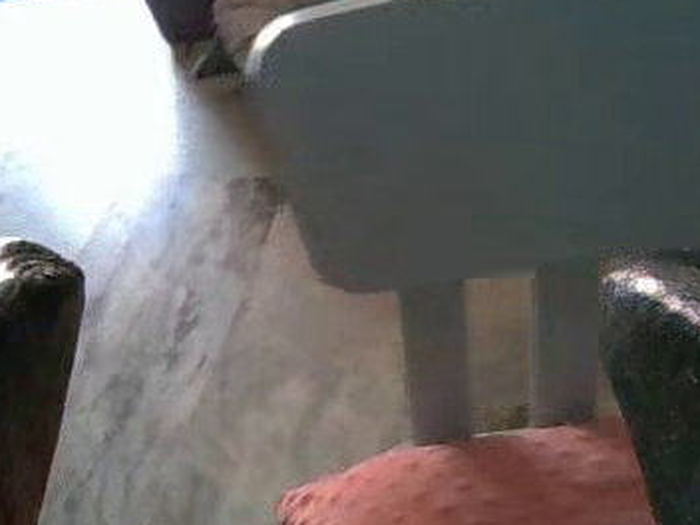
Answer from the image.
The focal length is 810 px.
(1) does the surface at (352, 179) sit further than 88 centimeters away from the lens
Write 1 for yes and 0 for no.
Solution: 0
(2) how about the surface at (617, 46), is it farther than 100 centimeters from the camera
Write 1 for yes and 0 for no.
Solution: 0
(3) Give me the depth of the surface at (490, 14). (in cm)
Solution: 43.8 centimeters
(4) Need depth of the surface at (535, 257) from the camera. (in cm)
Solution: 52.2 centimeters
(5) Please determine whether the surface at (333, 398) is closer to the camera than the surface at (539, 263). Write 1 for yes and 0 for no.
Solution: 0
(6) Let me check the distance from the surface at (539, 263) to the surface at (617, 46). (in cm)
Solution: 14.2 centimeters
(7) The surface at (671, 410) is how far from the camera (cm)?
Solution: 8.9 centimeters
